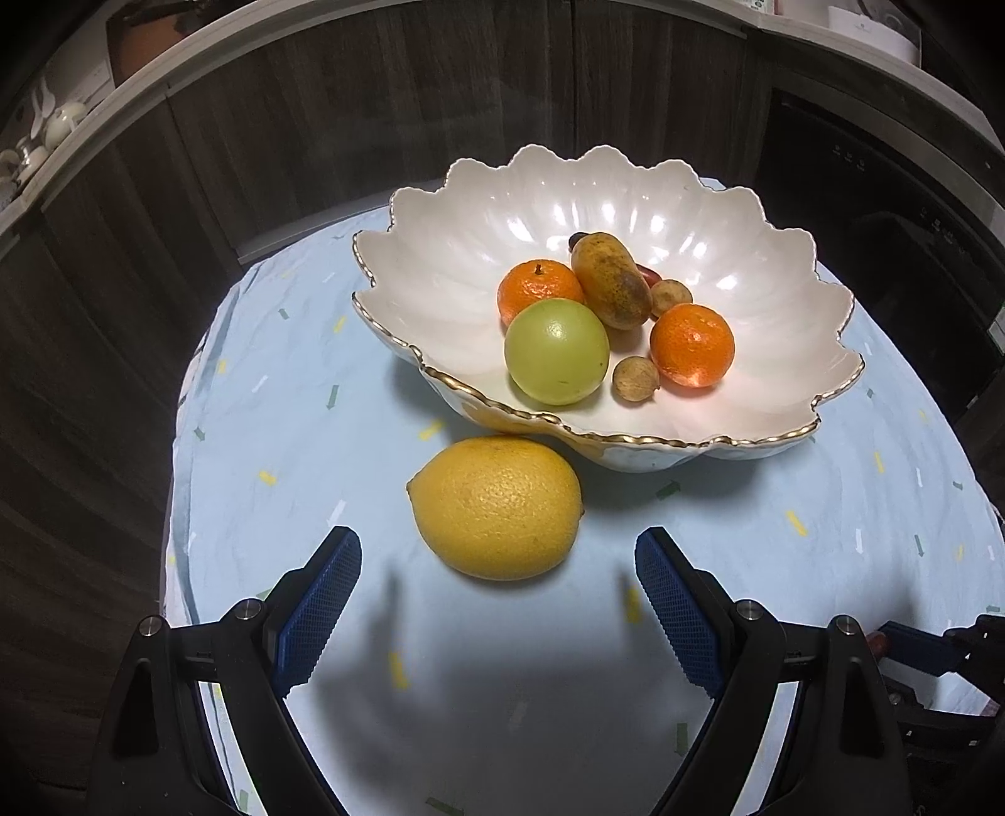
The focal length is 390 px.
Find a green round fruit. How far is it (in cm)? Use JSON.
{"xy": [556, 341], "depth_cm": 15.4}
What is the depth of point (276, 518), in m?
0.16
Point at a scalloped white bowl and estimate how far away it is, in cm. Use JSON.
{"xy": [451, 241], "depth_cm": 23.7}
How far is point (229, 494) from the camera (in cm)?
17.0
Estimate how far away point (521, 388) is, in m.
0.17
